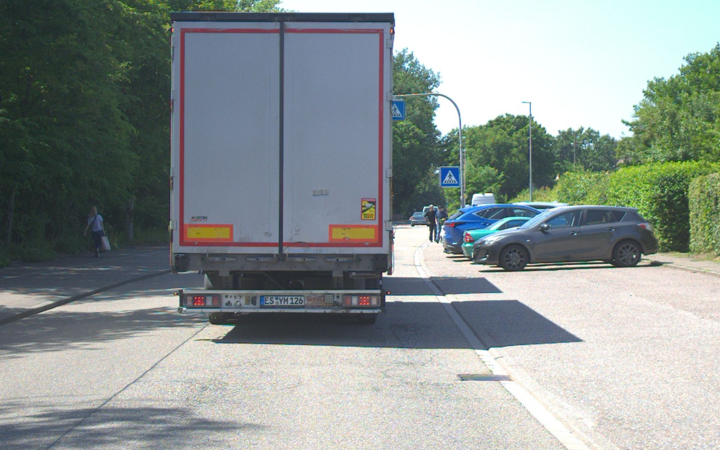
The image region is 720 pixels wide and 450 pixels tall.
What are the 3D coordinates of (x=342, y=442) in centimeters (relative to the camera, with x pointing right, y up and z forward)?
(-12, -144, 988)

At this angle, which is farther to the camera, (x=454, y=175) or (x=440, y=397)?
(x=454, y=175)

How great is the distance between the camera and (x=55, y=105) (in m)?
46.3

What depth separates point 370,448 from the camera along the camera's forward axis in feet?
31.9

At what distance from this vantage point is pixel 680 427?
10.5 m

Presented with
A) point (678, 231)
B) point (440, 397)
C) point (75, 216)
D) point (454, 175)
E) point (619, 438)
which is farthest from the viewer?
point (454, 175)

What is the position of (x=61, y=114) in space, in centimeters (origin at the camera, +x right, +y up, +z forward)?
(-893, 327, 4457)

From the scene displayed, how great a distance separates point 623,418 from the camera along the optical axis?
11272 mm

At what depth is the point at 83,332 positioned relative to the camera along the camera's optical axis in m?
19.4

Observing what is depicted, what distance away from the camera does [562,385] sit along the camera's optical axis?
13.4 m

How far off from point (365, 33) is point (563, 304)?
8.25 metres

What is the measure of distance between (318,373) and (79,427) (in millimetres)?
4154

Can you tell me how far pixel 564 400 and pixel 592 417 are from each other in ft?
2.99

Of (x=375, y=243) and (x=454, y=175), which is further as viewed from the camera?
(x=454, y=175)

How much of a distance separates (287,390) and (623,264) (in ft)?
79.6

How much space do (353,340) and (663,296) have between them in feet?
27.9

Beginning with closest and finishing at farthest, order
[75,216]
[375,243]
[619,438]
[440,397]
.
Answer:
[619,438] → [440,397] → [375,243] → [75,216]

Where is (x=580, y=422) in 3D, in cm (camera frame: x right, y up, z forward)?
(165, -146, 1108)

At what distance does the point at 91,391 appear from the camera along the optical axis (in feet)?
41.8

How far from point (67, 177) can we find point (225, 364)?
28233 mm

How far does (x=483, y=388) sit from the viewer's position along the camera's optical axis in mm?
13441

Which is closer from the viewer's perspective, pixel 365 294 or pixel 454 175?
pixel 365 294

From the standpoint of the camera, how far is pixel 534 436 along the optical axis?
34.3 feet
